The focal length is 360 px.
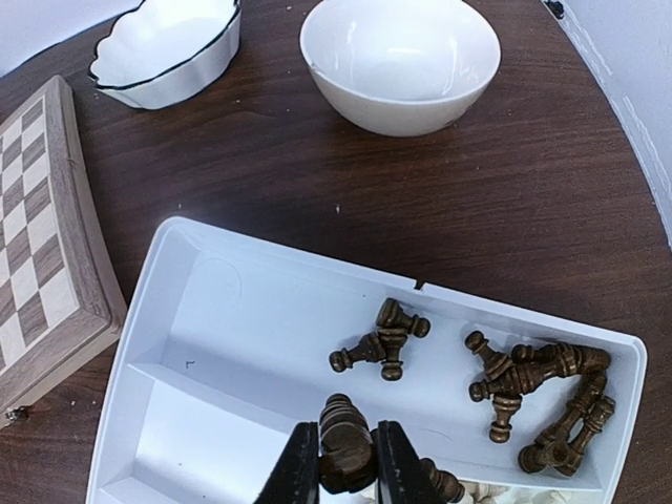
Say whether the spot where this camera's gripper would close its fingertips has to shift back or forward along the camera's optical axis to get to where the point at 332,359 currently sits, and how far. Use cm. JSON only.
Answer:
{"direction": "forward", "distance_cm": 8.2}

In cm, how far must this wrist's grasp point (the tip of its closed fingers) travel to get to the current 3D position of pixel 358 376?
9.0

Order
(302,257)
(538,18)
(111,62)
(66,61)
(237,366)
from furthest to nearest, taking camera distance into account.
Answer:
(66,61)
(538,18)
(111,62)
(237,366)
(302,257)

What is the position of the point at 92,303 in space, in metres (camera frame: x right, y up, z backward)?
(-0.151, -0.033, -0.179)

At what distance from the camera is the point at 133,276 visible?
208 mm

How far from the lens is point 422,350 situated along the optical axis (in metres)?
0.182

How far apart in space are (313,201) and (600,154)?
22.0 cm

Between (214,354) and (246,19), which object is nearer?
(214,354)

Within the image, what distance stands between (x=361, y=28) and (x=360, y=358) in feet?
0.676

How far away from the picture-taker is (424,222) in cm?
20.9

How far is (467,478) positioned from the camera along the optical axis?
0.137 meters

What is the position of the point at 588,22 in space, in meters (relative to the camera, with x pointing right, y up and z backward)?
(0.286, 0.262, -0.284)

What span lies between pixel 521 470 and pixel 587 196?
7.24 inches

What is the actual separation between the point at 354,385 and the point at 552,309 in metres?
0.126

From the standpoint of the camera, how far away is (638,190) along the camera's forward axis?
0.207 meters

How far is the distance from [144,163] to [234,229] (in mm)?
99

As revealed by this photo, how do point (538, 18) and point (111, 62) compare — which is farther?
point (538, 18)

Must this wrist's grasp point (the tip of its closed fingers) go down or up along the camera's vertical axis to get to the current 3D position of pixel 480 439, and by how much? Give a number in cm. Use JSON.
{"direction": "down", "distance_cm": 4.9}

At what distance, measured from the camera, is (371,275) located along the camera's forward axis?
0.524ft

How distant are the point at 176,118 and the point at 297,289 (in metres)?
0.170

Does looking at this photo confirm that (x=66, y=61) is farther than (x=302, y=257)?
Yes

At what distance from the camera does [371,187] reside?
217 mm

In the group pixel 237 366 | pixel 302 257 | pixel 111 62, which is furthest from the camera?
pixel 111 62

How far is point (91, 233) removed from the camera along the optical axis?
20.3 centimetres

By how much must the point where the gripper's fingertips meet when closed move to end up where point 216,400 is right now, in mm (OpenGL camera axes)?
(-65, -22, -70)

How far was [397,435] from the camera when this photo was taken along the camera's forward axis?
0.265 ft

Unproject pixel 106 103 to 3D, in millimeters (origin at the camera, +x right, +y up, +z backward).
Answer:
(-217, 135, -262)
